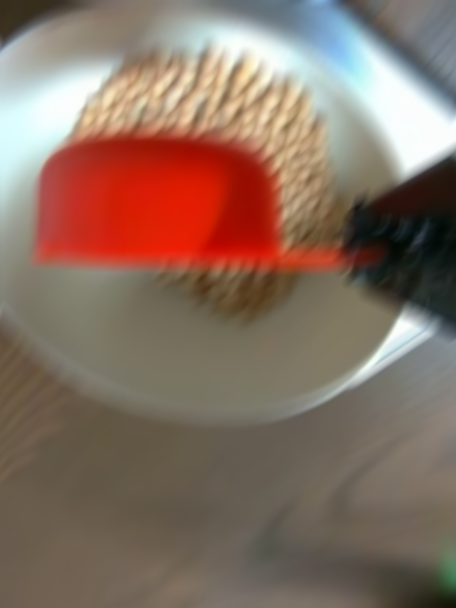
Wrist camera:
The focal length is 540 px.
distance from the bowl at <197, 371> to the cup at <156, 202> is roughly 143 millimeters
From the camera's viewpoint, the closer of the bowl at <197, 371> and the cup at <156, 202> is the cup.
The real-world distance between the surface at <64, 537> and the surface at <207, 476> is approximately 214 millimeters.
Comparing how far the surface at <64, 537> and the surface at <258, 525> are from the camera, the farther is the surface at <64, 537>.
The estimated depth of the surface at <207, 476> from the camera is 449 millimeters.
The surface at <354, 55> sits 208 millimeters from the camera.
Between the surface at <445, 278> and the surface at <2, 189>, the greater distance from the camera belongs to the surface at <2, 189>.
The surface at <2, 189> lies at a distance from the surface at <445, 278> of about 182 millimeters.
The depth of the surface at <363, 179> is 218 millimeters.
